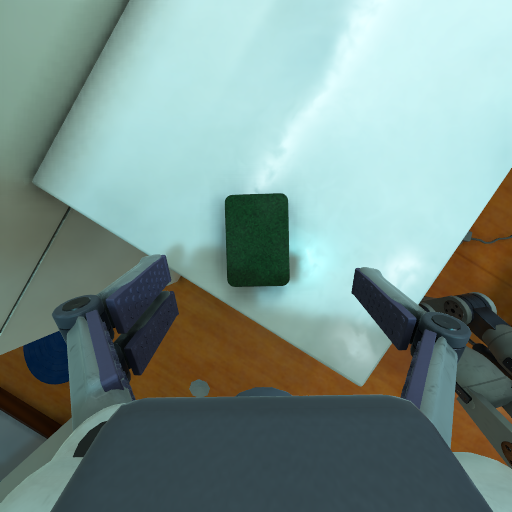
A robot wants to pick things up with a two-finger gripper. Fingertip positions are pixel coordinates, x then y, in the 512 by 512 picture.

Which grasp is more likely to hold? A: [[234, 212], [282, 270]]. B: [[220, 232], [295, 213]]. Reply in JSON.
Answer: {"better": "B", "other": "too_narrow"}

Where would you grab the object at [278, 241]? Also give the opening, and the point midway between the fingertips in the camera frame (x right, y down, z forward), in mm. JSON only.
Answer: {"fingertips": [[220, 241], [296, 240]], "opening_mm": 86, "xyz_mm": [3, -17, 234]}

